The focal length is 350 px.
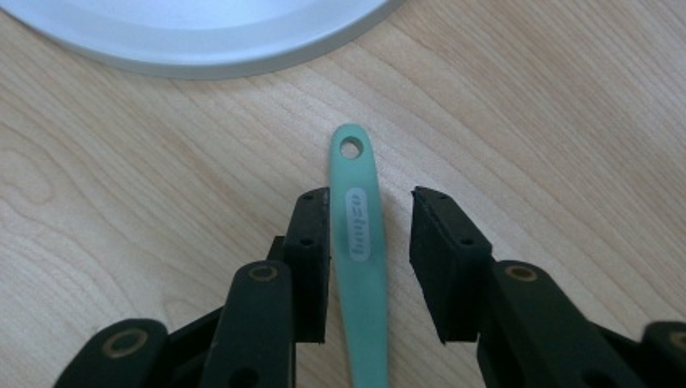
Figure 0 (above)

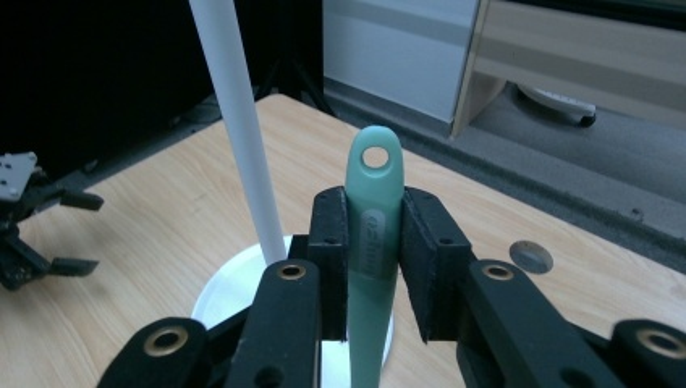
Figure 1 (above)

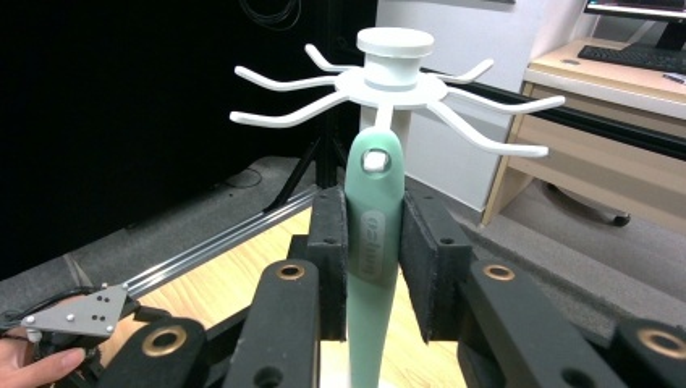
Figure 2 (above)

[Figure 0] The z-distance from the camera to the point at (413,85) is 5 inches.
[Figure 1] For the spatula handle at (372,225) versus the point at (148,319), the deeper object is the point at (148,319).
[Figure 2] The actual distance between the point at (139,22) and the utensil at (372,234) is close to 53 inches.
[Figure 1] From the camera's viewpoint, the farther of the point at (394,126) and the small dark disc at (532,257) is the point at (394,126).
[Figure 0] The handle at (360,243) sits 5 inches from the camera.
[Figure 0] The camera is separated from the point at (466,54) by 5 inches.
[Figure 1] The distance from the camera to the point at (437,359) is 13 inches.
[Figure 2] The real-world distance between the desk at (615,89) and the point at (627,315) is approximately 32 inches.
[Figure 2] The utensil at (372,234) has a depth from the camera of 4 inches.
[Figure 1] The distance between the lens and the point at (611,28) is 42 inches.
